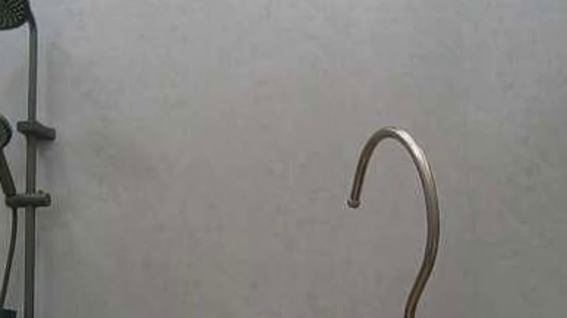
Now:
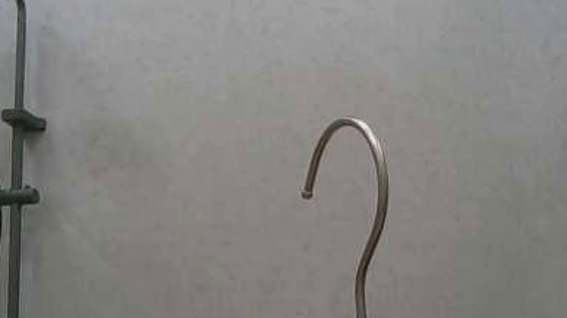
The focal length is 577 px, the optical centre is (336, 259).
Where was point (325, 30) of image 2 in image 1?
[307, 54]
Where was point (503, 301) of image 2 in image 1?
[457, 296]
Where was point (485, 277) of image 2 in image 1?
[443, 275]
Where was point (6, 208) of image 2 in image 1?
[21, 210]
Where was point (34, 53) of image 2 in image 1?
[44, 68]
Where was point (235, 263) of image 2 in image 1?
[226, 260]
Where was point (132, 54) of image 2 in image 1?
[134, 72]
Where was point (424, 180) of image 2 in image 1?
[392, 190]
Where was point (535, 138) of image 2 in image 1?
[489, 155]
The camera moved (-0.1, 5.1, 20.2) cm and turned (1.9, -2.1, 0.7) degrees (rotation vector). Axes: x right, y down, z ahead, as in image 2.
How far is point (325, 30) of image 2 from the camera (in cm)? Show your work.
Same point in image 1: (307, 54)
Lens distortion: small
Corrected for the turn = (307, 54) rotated by (-1.9, 2.1, -0.7) degrees = (326, 76)
Shift in y = 76 − 30 = 46 px
Pixels from centre = 76 − 259 = -183 px
Depth = (focal length × move down − pixels from centre × move ahead) / shift = (577 × 5.1 − (-183) × 20.2) / 46 = (2942.7 − (-3696.6)) / 46 = 6639.3 / 46 = 144.3 cm
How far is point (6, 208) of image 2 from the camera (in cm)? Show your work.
Same point in image 1: (21, 210)
Lens distortion: small
Corrected for the turn = (21, 210) rotated by (-1.9, 2.1, -0.7) degrees = (48, 234)
Shift in x = 48 − 6 = 42 px
Pixels from centre = 48 − 336 = -288 px
Depth = (focal length × move right − pixels from centre × move ahead) / shift = (577 × (-0.1) − (-288) × 20.2) / 42 = (-57.7 − (-5817.6)) / 42 = 5759.9 / 42 = 137.1 cm
